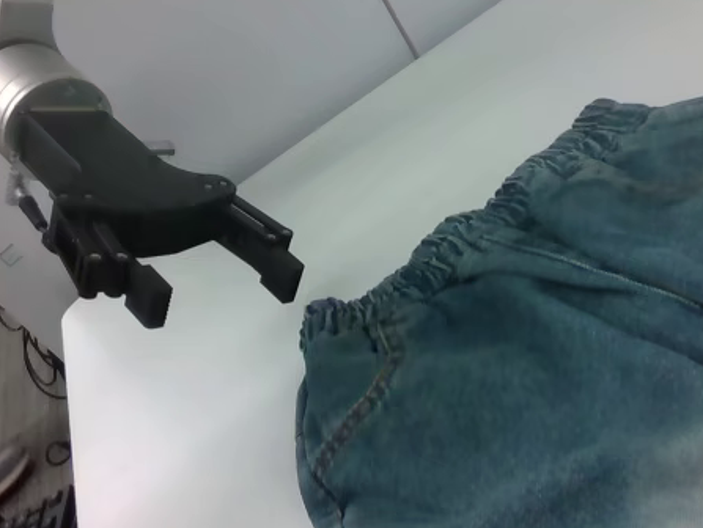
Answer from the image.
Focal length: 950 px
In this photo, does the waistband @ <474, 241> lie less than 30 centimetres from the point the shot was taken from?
No.
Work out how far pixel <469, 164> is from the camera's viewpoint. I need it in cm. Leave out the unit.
64.3
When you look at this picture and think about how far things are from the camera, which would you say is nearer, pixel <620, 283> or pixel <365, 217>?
pixel <620, 283>
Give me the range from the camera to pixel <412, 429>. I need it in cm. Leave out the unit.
44.2
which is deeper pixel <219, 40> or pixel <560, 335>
pixel <219, 40>
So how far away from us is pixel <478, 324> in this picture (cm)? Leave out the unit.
47.3
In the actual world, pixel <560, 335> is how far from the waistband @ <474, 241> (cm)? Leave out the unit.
10.0
